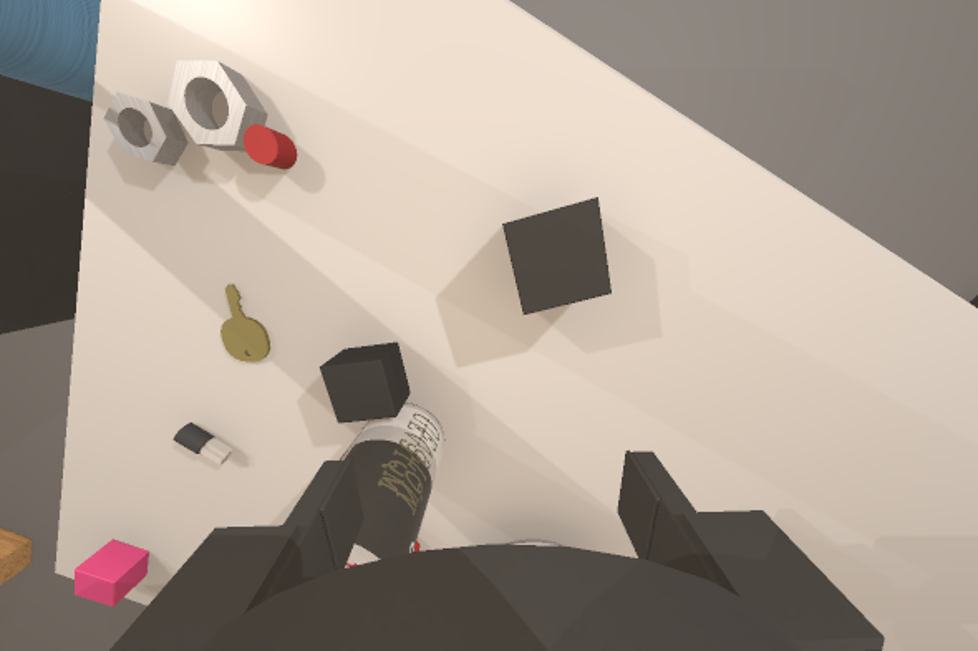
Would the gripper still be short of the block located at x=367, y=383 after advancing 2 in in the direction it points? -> yep
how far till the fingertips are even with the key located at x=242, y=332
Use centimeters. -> 13.8 cm
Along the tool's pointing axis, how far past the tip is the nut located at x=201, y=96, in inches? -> 5.3 in
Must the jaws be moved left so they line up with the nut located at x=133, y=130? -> yep
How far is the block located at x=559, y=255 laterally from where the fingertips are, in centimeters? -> 3.2 cm to the right
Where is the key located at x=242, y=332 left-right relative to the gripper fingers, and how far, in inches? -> 5.8 in to the left
